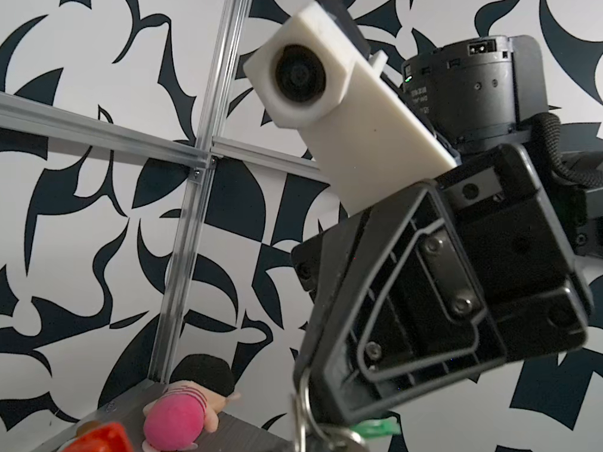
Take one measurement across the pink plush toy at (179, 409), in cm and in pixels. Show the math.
Real span ≈ 8.1 cm
Edge pixels: (164, 392), (200, 433)
Apparent span = √((200 − 164)² + (433 − 392)²) = 55 px
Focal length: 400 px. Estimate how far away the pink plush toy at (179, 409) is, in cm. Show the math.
Depth = focal length × real span ÷ apparent span = 400 × 8.1 ÷ 55 = 58.9 cm
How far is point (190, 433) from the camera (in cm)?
60.3
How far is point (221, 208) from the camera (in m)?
0.794
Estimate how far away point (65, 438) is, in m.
0.598
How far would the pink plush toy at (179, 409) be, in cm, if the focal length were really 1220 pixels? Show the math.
Depth = focal length × real span ÷ apparent span = 1220 × 8.1 ÷ 55 = 179.7 cm
